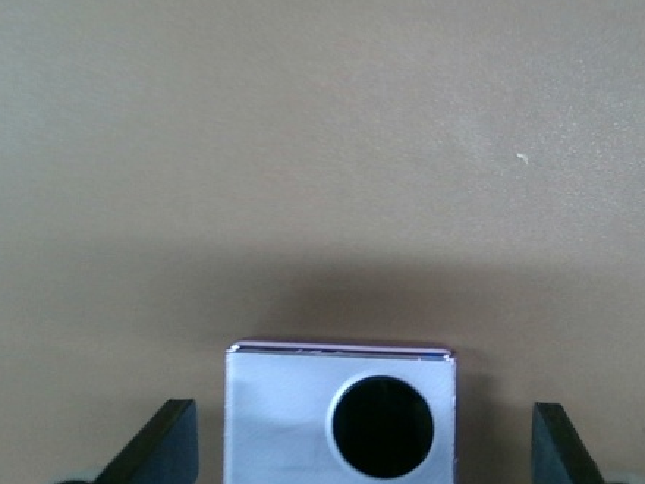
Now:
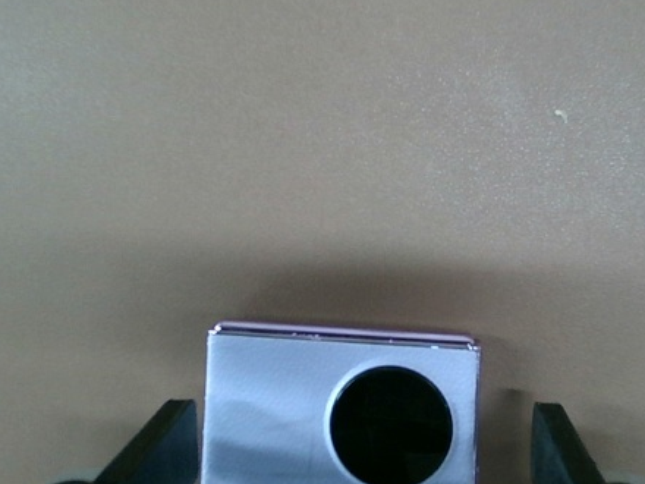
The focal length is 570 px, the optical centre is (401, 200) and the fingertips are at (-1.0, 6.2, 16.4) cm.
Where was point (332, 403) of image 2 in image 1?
[333, 408]
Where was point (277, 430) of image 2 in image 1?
[288, 431]
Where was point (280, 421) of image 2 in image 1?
[290, 424]
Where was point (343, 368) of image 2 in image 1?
[341, 379]
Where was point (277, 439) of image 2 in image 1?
[288, 438]
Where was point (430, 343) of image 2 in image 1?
[414, 356]
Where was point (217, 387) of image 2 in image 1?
[236, 397]
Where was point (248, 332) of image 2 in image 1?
[261, 349]
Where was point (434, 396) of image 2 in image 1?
[418, 400]
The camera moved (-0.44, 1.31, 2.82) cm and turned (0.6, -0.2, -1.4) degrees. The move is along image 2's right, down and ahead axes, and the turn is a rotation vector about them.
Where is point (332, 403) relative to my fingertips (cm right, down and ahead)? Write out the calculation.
In image 1: (333, 408)
Lens distortion: small
Without the rotation = (333, 408) rotated by (-0.6, 0.2, 1.4) degrees = (330, 413)
Shift in y = 413 - 403 = 10 px
Pixels from centre = 413 - 200 = 213 px
Depth = (focal length * move down - pixels from centre * move ahead) / shift = (570 * 1.31 - 213 * 2.82) / 10 = (746.7 - 600.66) / 10 = 146.04 / 10 = 14.6 cm
Right of the camera = (x - centre x) * depth / focal length = (332 - 401) * 14.6 / 570 = -1.8 cm
Down from the camera = (y - centre y) * depth / focal length = (403 - 200) * 14.6 / 570 = 5.2 cm
From the fingertips = (right, down, depth) - fingertips = (-1.8, 5.2, 14.6) - (-1.0, 6.2, 16.4) = (-0.8, -1.0, -1.8) cm
Between the fingers? maybe
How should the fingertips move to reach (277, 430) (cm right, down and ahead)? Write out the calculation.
In image 1: (288, 431)
Lens distortion: small
Without the rotation = (288, 431) rotated by (-0.6, 0.2, 1.4) degrees = (284, 435)
Shift in x = 284 - 277 = 7 px, too small to triangulate
Depth by eye: about 15.1 cm
Right of the camera = (x - centre x) * depth / focal length = (277 - 401) * 15.1 / 570 = -3.3 cm
Down from the camera = (y - centre y) * depth / focal length = (430 - 200) * 15.1 / 570 = 6.1 cm
From the fingertips = (right, down, depth) - fingertips = (-3.3, 6.1, 15.1) - (-1.0, 6.2, 16.4) = (-2.3, -0.1, -1.3) cm
Between the fingers? maybe
